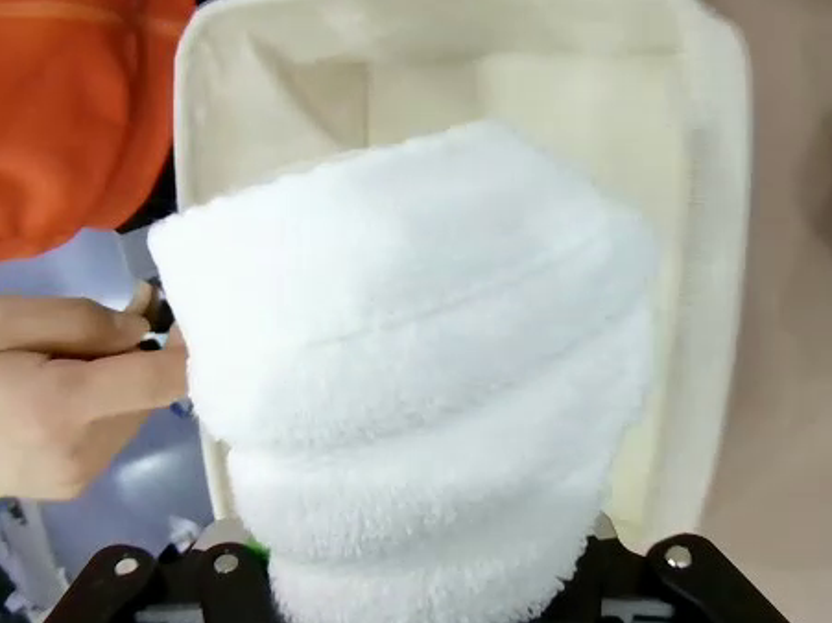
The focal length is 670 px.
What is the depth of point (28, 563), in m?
3.447
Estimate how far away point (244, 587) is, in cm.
9.2
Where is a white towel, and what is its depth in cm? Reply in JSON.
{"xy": [408, 387], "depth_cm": 8.1}
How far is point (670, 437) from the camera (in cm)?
19.1
